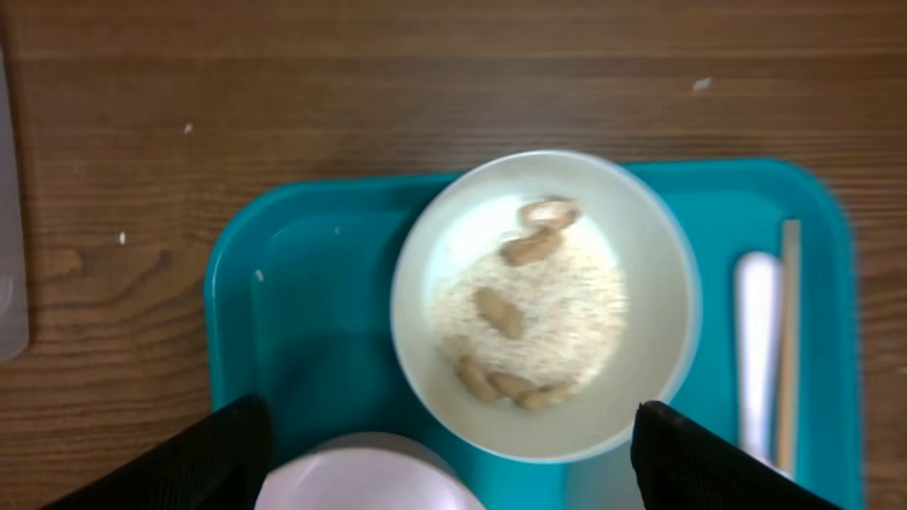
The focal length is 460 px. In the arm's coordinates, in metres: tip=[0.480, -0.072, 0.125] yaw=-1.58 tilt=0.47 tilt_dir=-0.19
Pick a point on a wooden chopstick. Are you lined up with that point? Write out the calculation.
Wooden chopstick: at (791, 250)
Where the gripper would land: (430, 334)
Error right in the image: about 0.180 m
Error up in the image: about 0.040 m
Image right, in the arm's axes = (cos(yaw), sin(yaw)) = (cos(-1.58), sin(-1.58)) = (-0.009, -1.000)
Image up, in the arm's axes = (-sin(yaw), cos(yaw)) = (1.000, -0.009)
Move = error right * image right + error up * image up = 0.180 * (-0.009, -1.000) + 0.040 * (1.000, -0.009) = (0.038, -0.180) m
Target = tip + move = (0.480, -0.072) + (0.038, -0.180) = (0.518, -0.252) m
Length of the move = sqrt(0.038^2 + (-0.180)^2) = 0.184 m
Lined up (within 0.02 m)? 0.184 >= 0.02, so no
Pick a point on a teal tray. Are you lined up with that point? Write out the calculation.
Teal tray: at (303, 257)
Where the gripper would land: (430, 334)
Error right in the image: about -0.058 m
Error up in the image: about 0.034 m
Image right, in the arm's axes = (cos(yaw), sin(yaw)) = (cos(-1.58), sin(-1.58)) = (-0.009, -1.000)
Image up, in the arm's axes = (-sin(yaw), cos(yaw)) = (1.000, -0.009)
Move = error right * image right + error up * image up = -0.058 * (-0.009, -1.000) + 0.034 * (1.000, -0.009) = (0.035, 0.058) m
Target = tip + move = (0.480, -0.072) + (0.035, 0.058) = (0.515, -0.014) m
Length of the move = sqrt(0.035^2 + 0.058^2) = 0.068 m
Lined up (within 0.02 m)? 0.068 >= 0.02, so no
